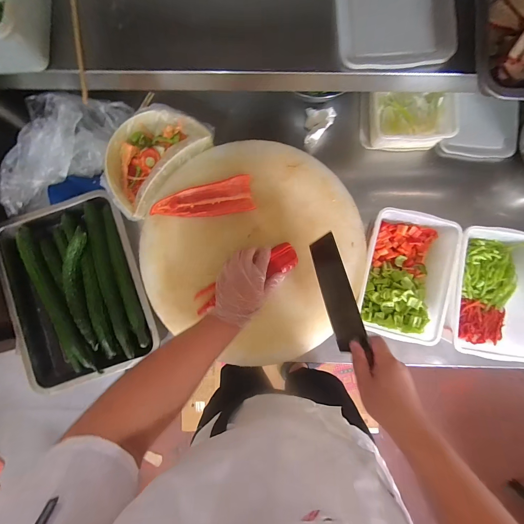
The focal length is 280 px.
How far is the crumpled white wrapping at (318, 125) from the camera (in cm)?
64.3
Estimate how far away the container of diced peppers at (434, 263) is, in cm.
58.8
